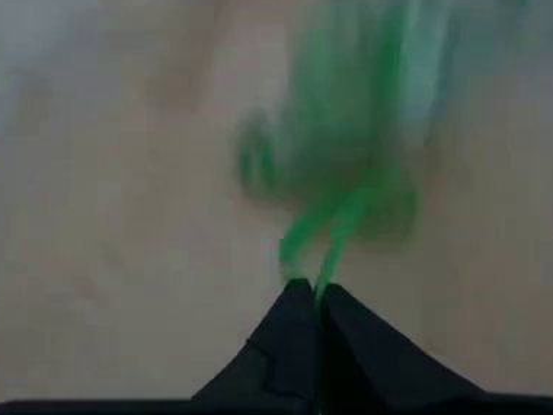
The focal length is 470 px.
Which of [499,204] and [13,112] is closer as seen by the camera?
[499,204]

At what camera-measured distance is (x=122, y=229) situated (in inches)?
6.10

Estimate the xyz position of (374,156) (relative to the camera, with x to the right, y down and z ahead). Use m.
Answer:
(0.034, -0.018, 0.167)

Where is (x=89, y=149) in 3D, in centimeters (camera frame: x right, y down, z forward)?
(-7.1, -2.2, 17.7)

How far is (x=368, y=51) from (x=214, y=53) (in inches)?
2.58

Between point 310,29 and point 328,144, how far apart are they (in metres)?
0.068

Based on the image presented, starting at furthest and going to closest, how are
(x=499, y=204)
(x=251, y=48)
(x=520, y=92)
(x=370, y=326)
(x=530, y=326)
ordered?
1. (x=251, y=48)
2. (x=520, y=92)
3. (x=499, y=204)
4. (x=530, y=326)
5. (x=370, y=326)

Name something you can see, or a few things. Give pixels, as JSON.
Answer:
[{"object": "thin green rubber band", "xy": [322, 236]}]

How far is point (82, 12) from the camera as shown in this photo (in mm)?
230

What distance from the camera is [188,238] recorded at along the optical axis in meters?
0.152

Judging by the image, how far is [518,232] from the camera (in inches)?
5.77

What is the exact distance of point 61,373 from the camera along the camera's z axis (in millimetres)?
128

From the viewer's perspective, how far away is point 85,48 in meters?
0.213

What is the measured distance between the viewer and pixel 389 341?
73 mm

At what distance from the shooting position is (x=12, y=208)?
0.162m

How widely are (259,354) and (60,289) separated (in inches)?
3.84

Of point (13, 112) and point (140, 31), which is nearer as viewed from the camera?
point (13, 112)

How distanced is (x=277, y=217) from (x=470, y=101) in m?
0.089
